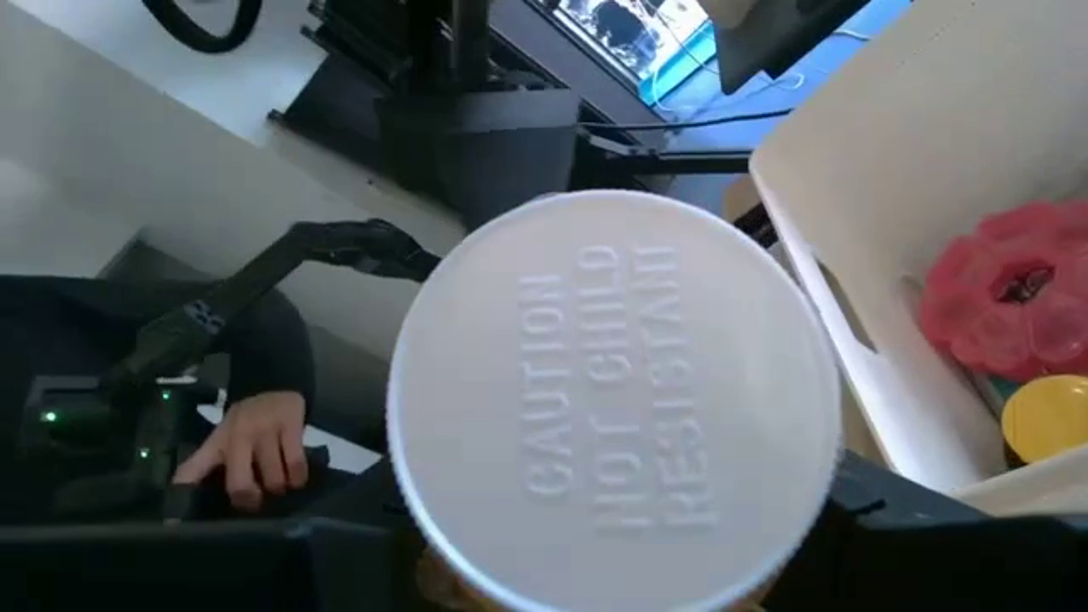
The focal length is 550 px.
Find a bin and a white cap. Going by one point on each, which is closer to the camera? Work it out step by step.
Bin: pixel (939, 136), depth ≈ 39.5 cm
White cap: pixel (614, 381), depth ≈ 5.8 cm
Comparison: 5.8 < 39.5
Answer: white cap
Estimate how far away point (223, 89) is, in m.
2.913
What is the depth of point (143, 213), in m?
3.296
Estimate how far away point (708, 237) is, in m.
0.065
